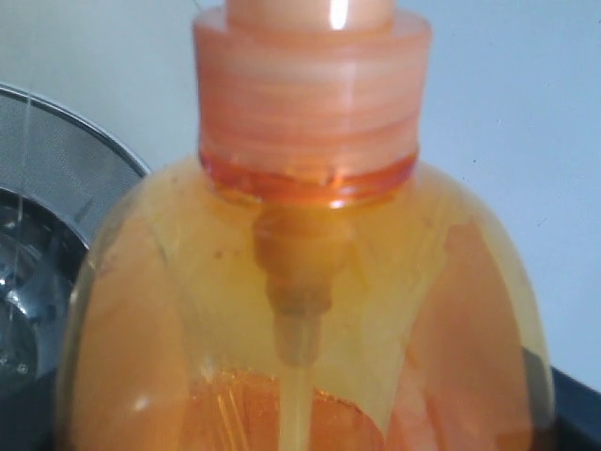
<question>What's the spatial distance between point (589,47) and point (74,63) in inches? Just the number.</question>
<answer>14.4</answer>
<question>Can you tell how far point (27,66) is from the camera in inches? Just the number.</question>
<answer>14.7</answer>
<question>Judging by depth only, is point (589,47) nearer to the viewer than point (489,132)? True or false?</question>
<answer>True</answer>
<question>What distance separates point (582,354) from point (489,132) in inches? Just the number.</question>
<answer>6.6</answer>
<question>What distance is point (582,354) from the camera at in inches? Just the number.</question>
<answer>12.7</answer>
<question>Find the distance between point (577,181) and the camera. (in inches) Just the number.</question>
<answer>12.1</answer>
<question>What depth would a depth sensor at the camera report for point (74,63) in inches? Just the number.</question>
<answer>14.4</answer>
